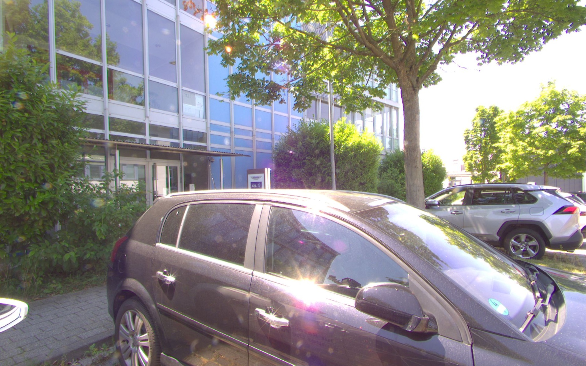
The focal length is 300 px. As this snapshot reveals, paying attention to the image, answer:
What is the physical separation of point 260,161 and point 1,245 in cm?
1009

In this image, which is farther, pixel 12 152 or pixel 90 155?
pixel 90 155

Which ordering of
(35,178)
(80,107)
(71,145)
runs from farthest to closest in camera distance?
(80,107)
(71,145)
(35,178)

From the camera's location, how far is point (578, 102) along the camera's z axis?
18426 mm

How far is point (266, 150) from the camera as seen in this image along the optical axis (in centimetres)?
1397

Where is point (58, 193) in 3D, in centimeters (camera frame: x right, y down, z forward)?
(-365, 7, 465)

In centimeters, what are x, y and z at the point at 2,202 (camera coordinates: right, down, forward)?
(-367, 17, 378)

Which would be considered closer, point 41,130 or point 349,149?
point 41,130

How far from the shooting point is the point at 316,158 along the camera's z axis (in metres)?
10.9

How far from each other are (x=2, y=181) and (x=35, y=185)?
0.34m

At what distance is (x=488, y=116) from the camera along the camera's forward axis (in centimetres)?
2453

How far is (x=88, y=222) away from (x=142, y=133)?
6507 mm

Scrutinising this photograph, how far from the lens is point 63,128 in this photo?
4.63m

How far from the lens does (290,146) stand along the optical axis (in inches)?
450

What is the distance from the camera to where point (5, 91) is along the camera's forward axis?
4231mm

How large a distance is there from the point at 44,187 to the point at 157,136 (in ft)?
25.9

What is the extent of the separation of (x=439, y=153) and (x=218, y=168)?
12932 millimetres

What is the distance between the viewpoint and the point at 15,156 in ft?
12.7

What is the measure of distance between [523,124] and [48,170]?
81.4 feet

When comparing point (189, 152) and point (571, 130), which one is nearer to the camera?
point (189, 152)

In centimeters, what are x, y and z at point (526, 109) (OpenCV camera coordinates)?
(1548, -504, 1989)

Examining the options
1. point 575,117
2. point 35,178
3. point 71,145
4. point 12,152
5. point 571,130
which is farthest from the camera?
point 575,117

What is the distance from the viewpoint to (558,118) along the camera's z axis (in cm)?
1871
